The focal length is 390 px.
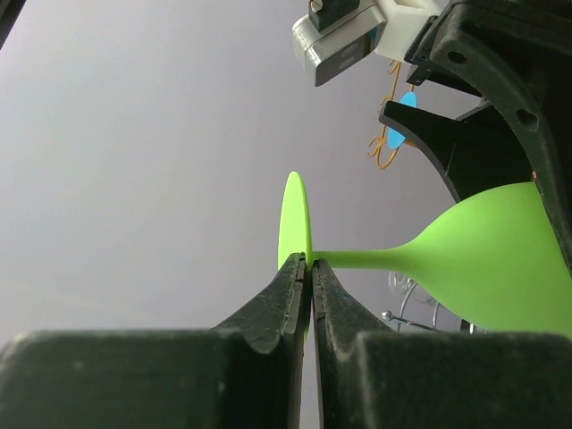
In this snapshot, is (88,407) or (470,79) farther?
(470,79)

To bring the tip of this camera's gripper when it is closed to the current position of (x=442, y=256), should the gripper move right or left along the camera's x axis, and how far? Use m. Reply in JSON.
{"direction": "right", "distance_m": 0.059}

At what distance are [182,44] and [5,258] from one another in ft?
1.588

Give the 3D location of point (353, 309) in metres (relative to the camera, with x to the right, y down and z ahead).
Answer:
(0.016, 0.023, 0.091)

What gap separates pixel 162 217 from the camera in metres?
0.701

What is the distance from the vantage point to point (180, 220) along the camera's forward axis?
707mm

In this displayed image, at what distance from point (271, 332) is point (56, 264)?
2.261ft

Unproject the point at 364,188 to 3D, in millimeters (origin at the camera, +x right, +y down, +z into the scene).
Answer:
(163, -54, 788)

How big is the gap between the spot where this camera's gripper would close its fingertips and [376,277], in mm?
638

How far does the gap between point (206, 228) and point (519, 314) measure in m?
0.605

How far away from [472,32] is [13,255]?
28.79 inches

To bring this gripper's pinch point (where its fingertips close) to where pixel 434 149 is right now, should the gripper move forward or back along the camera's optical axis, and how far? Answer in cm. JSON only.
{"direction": "forward", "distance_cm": 7.7}

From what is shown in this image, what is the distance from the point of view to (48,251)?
0.657m

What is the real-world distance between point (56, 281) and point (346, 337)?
70.0 cm

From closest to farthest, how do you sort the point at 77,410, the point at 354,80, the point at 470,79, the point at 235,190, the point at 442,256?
the point at 77,410, the point at 470,79, the point at 442,256, the point at 235,190, the point at 354,80

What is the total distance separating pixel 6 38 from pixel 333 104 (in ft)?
1.949

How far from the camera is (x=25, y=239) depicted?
654 millimetres

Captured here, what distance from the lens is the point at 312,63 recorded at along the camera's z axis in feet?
0.628

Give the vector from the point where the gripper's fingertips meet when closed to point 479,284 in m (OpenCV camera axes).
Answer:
(0.074, 0.011, 0.010)

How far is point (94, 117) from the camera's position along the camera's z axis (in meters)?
0.705

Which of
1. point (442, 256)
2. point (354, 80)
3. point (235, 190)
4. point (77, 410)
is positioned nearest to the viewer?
point (77, 410)

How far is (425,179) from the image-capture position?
82.1 cm

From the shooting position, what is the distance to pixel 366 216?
778mm

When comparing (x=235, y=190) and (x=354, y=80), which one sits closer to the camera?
(x=235, y=190)

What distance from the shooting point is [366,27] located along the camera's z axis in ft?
0.602

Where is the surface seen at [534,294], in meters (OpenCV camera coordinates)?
(0.106, 0.034, 0.155)

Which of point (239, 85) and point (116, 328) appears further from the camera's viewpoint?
point (239, 85)
